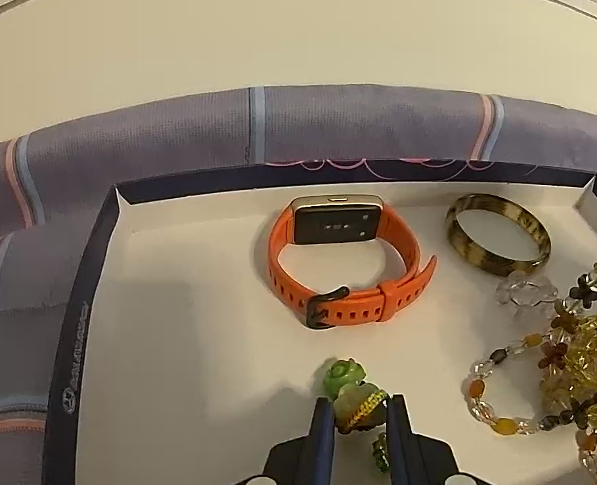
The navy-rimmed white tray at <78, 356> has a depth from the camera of 126mm.
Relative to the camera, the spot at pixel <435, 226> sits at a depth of 205mm.
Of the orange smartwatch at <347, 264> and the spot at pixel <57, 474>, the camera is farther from the orange smartwatch at <347, 264>.
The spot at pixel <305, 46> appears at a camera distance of 242mm.
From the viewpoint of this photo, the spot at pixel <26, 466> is 111mm away.
